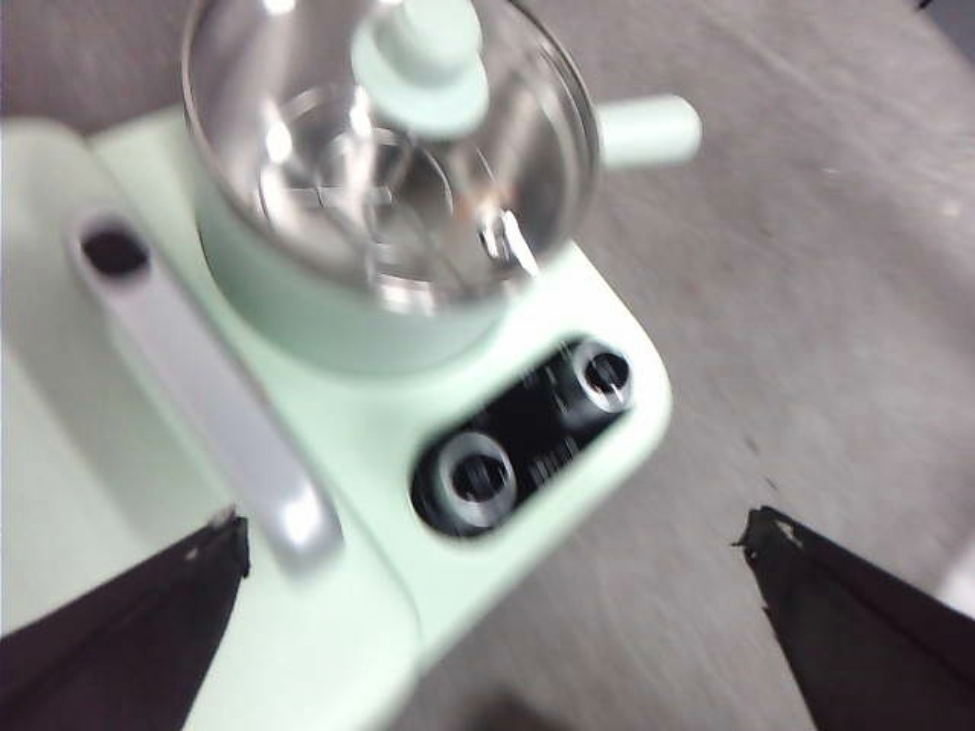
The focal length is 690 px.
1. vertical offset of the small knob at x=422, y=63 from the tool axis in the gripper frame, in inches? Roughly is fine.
up 3
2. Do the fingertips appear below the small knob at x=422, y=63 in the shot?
yes
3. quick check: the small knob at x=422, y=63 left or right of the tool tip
left
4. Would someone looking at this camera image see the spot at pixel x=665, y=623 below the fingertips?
yes
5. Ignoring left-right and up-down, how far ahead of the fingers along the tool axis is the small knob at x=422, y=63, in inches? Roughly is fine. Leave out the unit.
6
